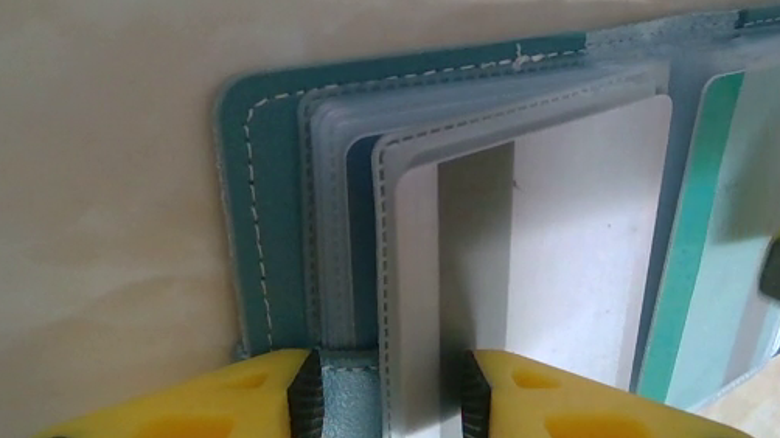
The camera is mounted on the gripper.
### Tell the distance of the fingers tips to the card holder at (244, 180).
4 cm

